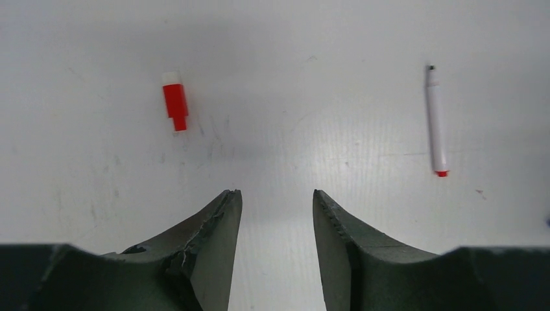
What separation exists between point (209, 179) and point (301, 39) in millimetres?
125

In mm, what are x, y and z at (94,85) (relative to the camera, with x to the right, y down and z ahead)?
(-136, -53, 205)

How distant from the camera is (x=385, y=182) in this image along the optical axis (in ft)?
0.724

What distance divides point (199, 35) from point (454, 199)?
0.234 m

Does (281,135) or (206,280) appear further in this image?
(281,135)

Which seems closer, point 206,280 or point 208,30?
point 206,280

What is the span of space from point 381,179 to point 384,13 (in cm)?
12.3

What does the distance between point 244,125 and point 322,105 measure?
0.061 meters

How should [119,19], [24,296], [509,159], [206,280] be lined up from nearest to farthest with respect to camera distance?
[24,296], [206,280], [119,19], [509,159]

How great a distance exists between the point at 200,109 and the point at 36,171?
5.34 inches

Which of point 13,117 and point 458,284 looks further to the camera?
point 13,117

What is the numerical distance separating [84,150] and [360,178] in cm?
21.3

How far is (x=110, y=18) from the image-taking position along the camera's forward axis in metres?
0.199

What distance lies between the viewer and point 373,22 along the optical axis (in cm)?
20.4

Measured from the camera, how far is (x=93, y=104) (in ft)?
0.679

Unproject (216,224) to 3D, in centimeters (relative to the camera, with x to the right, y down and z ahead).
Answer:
(-2.2, 2.4, 10.0)

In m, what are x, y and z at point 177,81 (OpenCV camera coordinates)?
(-0.074, -0.056, 0.205)

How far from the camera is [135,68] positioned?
0.204 m

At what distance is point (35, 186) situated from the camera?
21.4 cm

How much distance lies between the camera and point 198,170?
21.6 centimetres

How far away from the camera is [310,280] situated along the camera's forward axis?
0.231m

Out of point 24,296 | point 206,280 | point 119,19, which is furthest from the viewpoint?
point 119,19

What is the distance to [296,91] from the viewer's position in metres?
0.209
